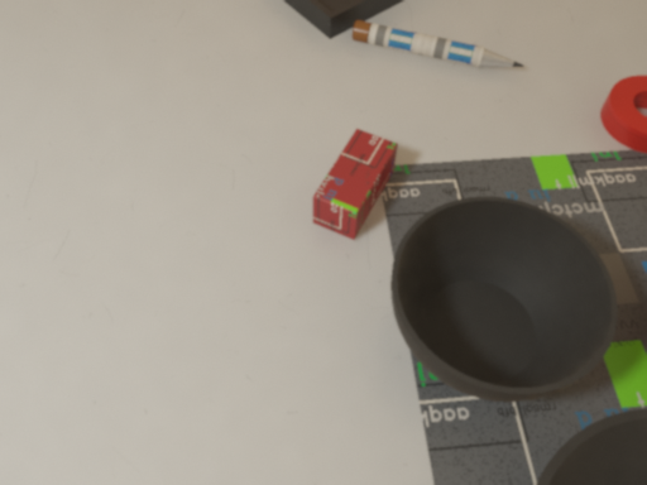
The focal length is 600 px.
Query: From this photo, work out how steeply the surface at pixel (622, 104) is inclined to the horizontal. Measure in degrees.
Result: 0 deg
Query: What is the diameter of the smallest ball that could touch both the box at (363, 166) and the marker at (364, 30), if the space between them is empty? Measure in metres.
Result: 0.13 meters
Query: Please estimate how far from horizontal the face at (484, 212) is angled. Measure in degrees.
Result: 82 deg
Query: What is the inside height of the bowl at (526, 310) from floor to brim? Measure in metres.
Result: 0.06 meters
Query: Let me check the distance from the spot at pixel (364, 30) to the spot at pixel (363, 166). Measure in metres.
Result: 0.17 meters
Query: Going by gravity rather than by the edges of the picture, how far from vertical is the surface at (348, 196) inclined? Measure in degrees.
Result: 90 deg
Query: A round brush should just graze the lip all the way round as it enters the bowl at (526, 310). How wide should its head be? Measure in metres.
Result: 0.12 meters
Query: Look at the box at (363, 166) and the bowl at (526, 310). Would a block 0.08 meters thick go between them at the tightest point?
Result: nope
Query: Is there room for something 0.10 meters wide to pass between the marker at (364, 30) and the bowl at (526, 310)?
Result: yep
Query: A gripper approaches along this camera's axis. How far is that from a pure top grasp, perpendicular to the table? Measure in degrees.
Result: 33 deg
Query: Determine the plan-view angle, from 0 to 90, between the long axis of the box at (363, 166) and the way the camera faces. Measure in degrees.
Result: 26 deg
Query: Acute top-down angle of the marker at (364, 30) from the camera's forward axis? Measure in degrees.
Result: 73 deg
